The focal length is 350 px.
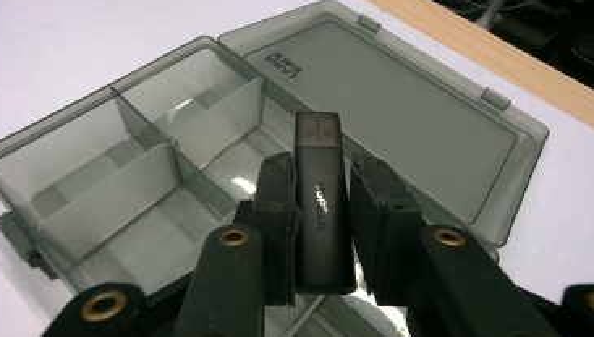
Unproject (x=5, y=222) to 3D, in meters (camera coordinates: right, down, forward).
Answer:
(-0.118, 0.022, 0.140)

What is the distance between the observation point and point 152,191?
17.8 cm

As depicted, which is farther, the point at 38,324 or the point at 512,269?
the point at 512,269

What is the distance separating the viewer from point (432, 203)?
168 mm

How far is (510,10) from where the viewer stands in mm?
1584

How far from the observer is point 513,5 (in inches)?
60.87

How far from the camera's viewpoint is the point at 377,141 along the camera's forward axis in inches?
9.06

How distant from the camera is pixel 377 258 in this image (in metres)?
0.075

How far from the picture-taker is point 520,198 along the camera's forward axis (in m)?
0.211

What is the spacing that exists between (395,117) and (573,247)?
0.434ft

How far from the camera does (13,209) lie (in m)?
0.136

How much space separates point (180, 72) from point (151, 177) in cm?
7.0

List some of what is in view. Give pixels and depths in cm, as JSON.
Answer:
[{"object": "lid", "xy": [387, 106], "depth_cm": 24.9}, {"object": "black USB stick", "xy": [321, 200], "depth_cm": 9.3}]

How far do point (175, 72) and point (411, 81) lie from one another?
17.1 centimetres

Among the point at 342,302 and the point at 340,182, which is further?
the point at 342,302

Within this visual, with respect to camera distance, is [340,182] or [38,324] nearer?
[340,182]

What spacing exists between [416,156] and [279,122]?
0.092m

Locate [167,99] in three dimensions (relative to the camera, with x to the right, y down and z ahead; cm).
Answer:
(-7.8, -4.2, 21.0)
